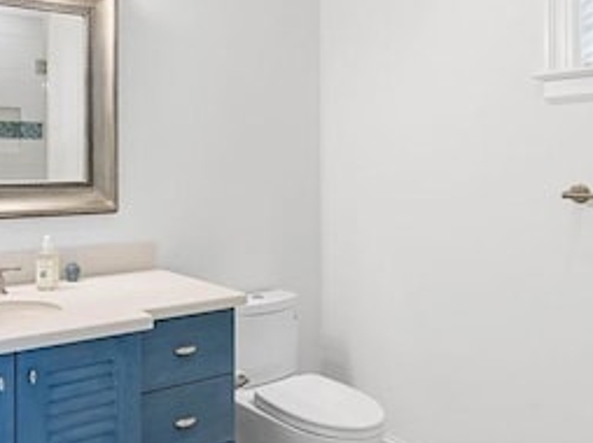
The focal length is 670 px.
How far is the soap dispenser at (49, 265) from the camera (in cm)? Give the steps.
Edge pixels: (48, 235), (48, 290)
Actual size ≈ 17.1 cm
Size in pixels = 290 - 235 = 55 px
Depth = focal length · actual size / size in pixels = 670 · 17.1 / 55 = 208.3 cm
